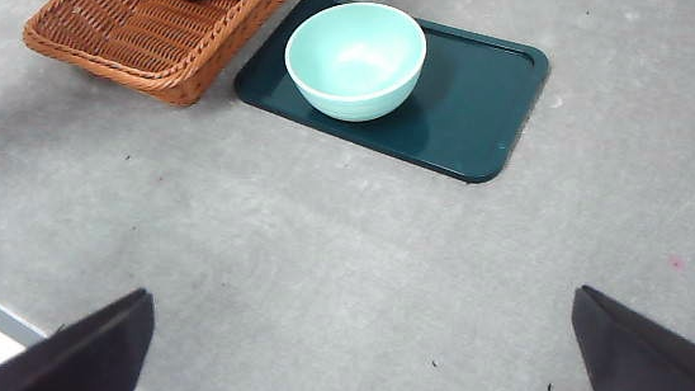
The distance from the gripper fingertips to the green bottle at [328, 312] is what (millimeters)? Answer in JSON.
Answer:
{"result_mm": null}
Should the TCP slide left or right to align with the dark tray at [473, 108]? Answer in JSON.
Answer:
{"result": "right"}
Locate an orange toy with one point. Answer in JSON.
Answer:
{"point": null}
